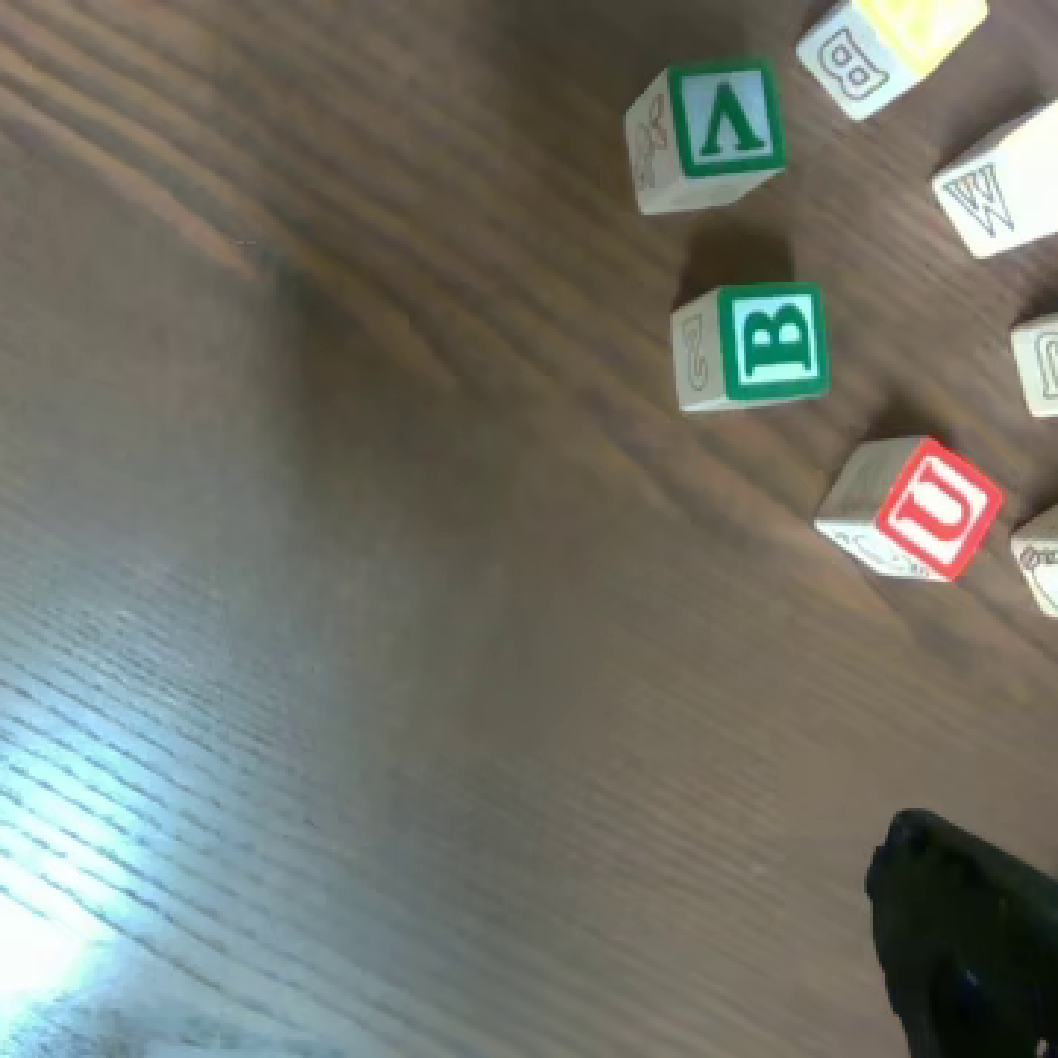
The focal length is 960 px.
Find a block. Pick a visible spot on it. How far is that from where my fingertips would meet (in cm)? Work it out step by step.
Where the fingertips would meet: pixel (405, 868), depth ≈ 9.5 cm
Block: pixel (909, 512), depth ≈ 25.8 cm
Forward = object depth − fingertip depth = 25.8 − 9.5 = 16.3 cm
Right of the fingertips ≈ 13.5 cm
Down from the fingertips ≈ -3.9 cm
Straight-line distance = √(forward² + right² + down²) = √(16.3² + 13.5² + (-3.9)²) = 21.5 cm
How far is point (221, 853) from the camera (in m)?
0.264
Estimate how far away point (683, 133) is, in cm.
24.6
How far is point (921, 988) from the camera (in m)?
0.084
